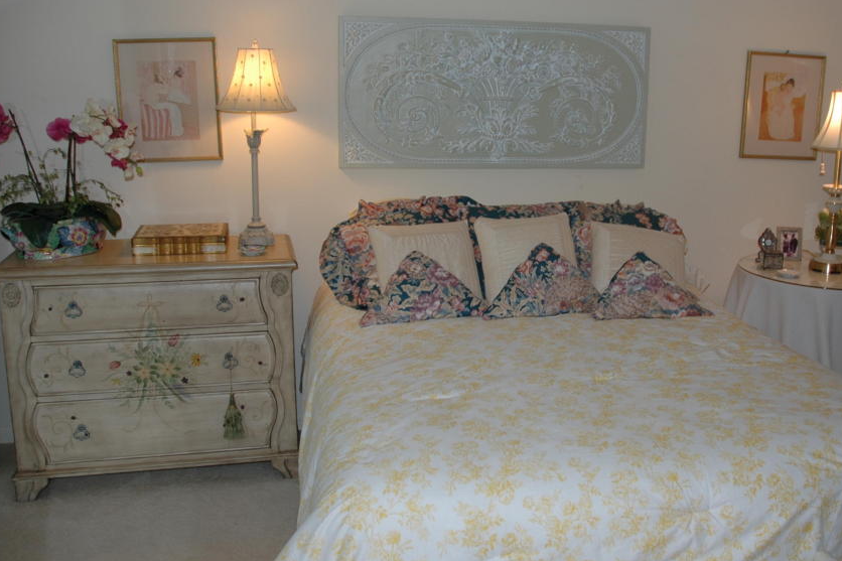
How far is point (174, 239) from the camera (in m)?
3.351
